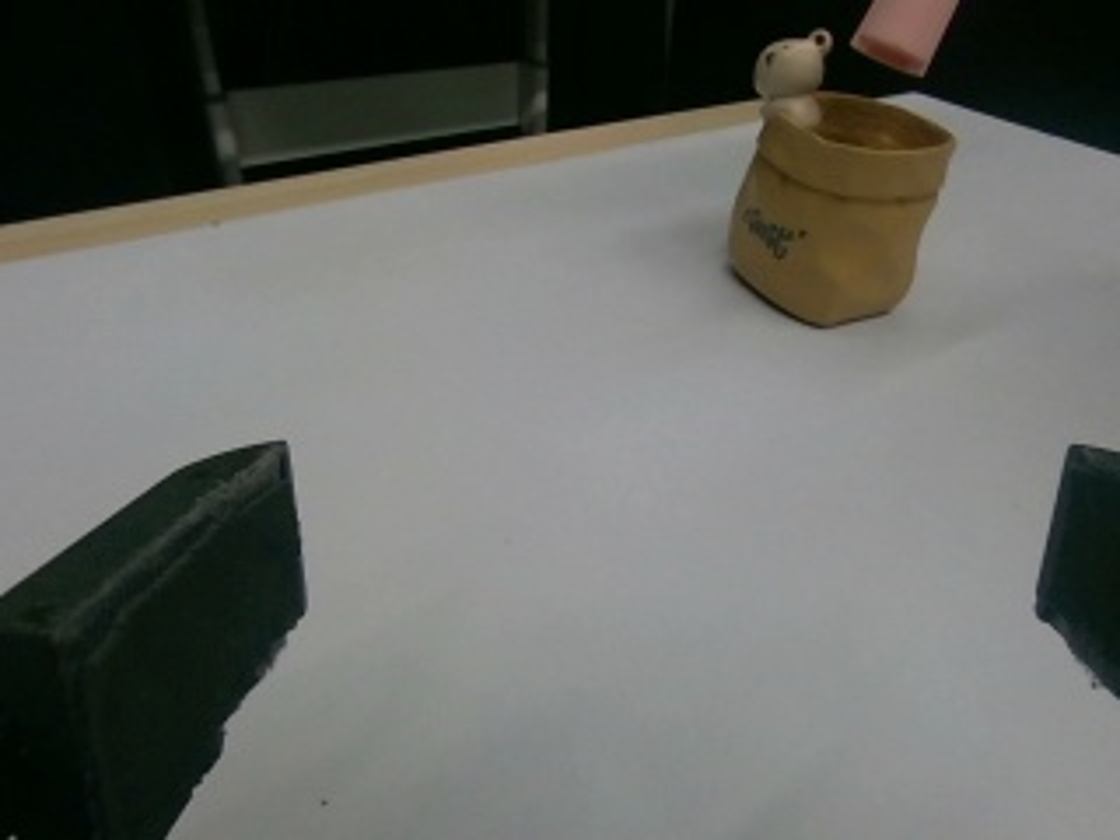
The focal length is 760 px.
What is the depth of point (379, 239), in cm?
36.3
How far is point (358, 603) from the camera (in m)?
0.199
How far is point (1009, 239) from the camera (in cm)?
42.4
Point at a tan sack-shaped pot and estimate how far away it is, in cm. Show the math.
Position in the image: (834, 201)
Endpoints: (745, 181), (919, 235)
Apparent size = sqrt((919 - 745)**2 + (235 - 181)**2) = 182 px
Actual size ~ 7.5 cm
Depth = focal length * actual size / apparent size = 760 * 7.5 / 182 = 31.3 cm
